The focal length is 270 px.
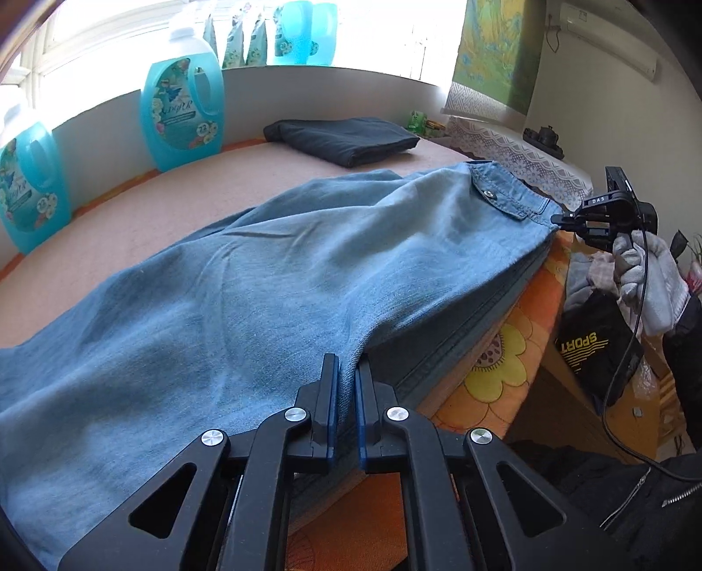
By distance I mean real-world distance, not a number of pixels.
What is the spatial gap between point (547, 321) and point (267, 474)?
0.258 m

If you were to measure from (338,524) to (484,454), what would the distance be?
0.287 ft

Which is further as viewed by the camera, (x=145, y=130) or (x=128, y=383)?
(x=145, y=130)

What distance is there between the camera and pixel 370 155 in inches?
16.18

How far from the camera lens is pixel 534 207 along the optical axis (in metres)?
0.321

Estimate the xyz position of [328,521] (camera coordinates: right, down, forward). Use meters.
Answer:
(-0.009, 0.109, 0.096)

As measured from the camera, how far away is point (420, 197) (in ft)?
0.816

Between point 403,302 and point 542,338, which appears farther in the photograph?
point 542,338

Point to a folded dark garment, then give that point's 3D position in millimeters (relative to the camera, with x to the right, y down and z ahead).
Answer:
(346, 138), at (-3, -269, 421)

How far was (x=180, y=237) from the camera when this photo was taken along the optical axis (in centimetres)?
23.8

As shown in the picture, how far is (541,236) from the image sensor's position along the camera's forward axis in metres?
0.269

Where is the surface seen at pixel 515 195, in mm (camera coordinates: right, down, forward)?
(253, -147, 336)

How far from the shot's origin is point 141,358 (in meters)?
0.123

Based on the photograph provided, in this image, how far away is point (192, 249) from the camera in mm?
185

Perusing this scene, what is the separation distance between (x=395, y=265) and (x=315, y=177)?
254 mm

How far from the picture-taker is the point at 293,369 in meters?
0.131

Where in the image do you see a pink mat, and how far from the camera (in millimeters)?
(131, 211), 274 millimeters

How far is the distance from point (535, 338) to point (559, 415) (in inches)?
19.11

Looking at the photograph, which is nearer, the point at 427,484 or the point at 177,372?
the point at 427,484
